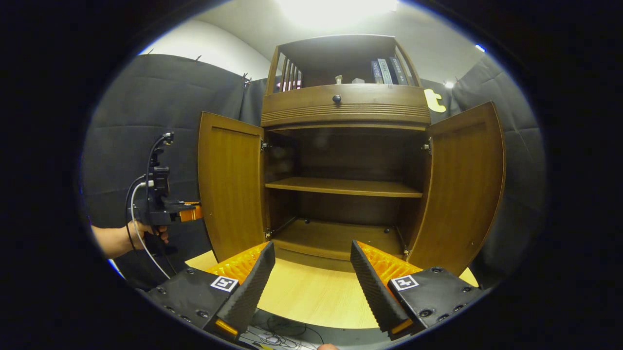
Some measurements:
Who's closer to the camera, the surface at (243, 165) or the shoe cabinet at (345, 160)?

The surface at (243, 165)

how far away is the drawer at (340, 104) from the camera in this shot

Roughly 41.5 cm

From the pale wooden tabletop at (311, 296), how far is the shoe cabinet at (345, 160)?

Roughly 70.9 cm

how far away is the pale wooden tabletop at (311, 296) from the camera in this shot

Roughly 37.1 cm

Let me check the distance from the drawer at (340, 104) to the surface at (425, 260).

Roughly 57.3 cm

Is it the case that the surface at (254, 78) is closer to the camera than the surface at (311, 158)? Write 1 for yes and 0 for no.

0

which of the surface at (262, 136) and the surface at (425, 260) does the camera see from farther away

The surface at (262, 136)

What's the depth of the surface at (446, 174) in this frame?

Roughly 26.6 cm

